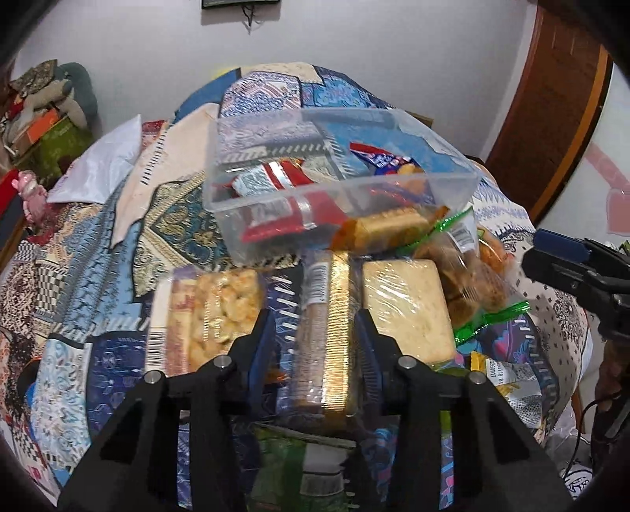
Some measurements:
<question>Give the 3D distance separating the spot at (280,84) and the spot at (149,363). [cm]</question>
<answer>55.4 cm.</answer>
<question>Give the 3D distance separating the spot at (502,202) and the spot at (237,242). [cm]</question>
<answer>39.1 cm.</answer>
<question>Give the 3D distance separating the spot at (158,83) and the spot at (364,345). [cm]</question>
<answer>157.4 cm.</answer>
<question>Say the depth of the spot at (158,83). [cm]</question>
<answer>88.9 cm.</answer>
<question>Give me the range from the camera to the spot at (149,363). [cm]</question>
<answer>11.8 cm.</answer>
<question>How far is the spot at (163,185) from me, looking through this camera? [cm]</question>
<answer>27.1 cm.</answer>
